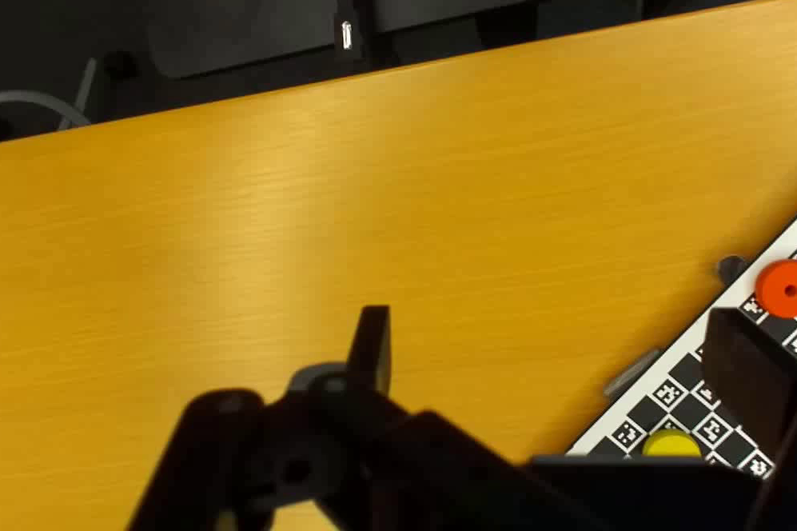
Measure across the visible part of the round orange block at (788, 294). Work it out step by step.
True size ≈ 3.7 cm
Endpoints: (788, 260), (788, 317)
Size in the image = 317 - 260 = 57 px
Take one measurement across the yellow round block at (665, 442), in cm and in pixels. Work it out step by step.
True size ≈ 3.3 cm
Endpoints: (645, 442), (696, 443)
Size in the image = √((696 - 645)² + (443 - 442)²) = 51 px
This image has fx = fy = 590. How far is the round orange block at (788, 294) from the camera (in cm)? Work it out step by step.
Depth = focal length × true size / size in the image = 590 × 3.7 / 57 = 38.3 cm
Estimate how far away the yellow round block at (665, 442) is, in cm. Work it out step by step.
Depth = focal length × true size / size in the image = 590 × 3.3 / 51 = 38.2 cm
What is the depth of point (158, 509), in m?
0.083
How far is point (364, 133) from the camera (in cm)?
42.8
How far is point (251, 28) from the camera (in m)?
0.493
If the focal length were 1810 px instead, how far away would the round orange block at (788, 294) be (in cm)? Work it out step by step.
Depth = focal length × true size / size in the image = 1810 × 3.7 / 57 = 117.5 cm
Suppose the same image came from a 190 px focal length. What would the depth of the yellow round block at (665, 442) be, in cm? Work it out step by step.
Depth = focal length × true size / size in the image = 190 × 3.3 / 51 = 12.3 cm
